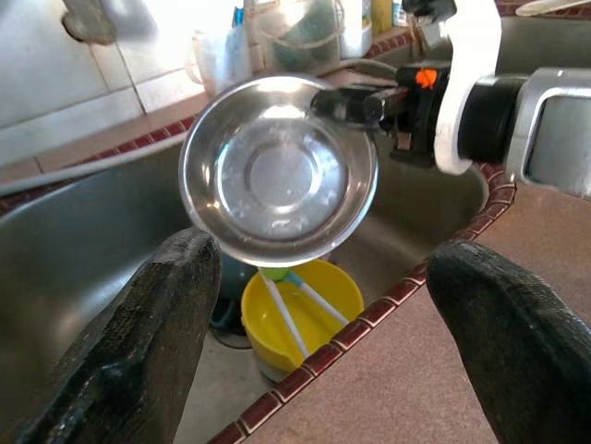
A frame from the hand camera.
> Judge whether pixel <270, 324> lies more than 700 millimetres away from the camera. Answer yes or no.
no
> How far is the bowl at <277, 180> from where the picture was taken? Report lengths in mm.
Somewhere near 291 millimetres.
> what depth is pixel <221, 64> at
Report lengths in mm.
446 millimetres, roughly.
> Quick one: depth of pixel <149, 424>? Report lengths in mm.
I'd say 62 millimetres.
> How far away does pixel <301, 368> sit from the point where this was shot? Report lengths in mm.
It's 179 millimetres away.
> Distance of pixel <81, 58> from the lens? Report lengths in mm.
Around 405 millimetres.
